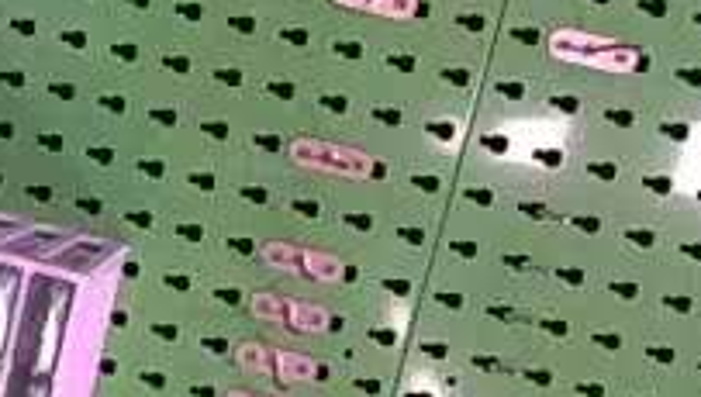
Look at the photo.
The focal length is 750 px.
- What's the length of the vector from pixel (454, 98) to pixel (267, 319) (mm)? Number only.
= 266
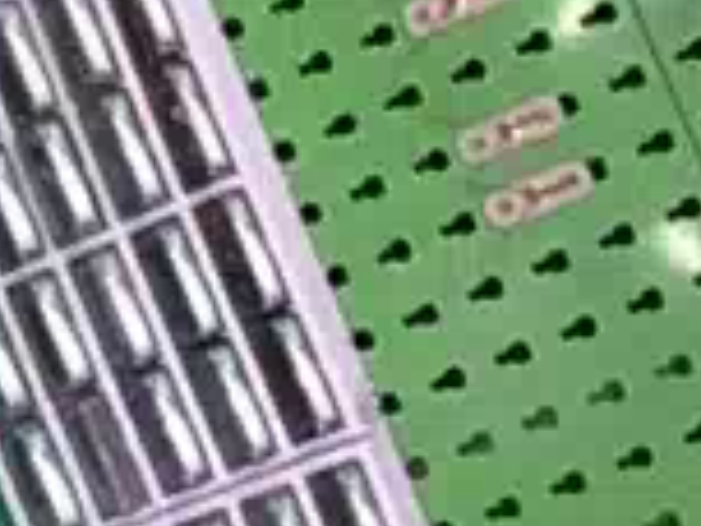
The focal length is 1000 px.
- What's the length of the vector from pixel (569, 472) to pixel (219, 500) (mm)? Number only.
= 273
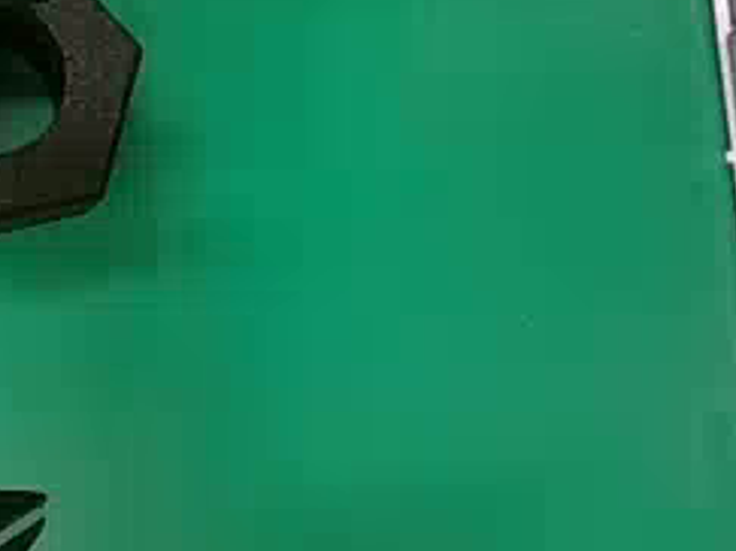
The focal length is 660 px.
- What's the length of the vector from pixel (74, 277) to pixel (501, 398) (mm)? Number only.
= 214
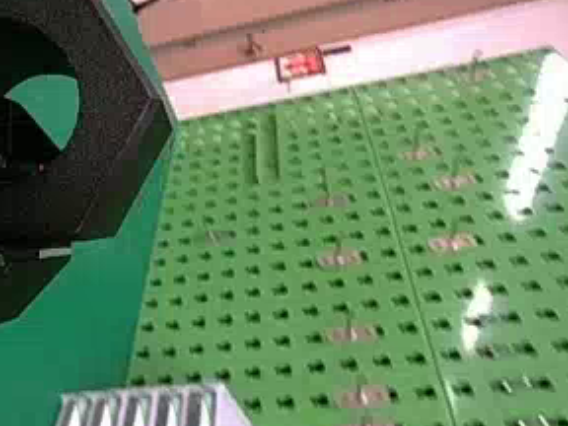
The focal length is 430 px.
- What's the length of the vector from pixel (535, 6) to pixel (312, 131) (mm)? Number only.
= 1057
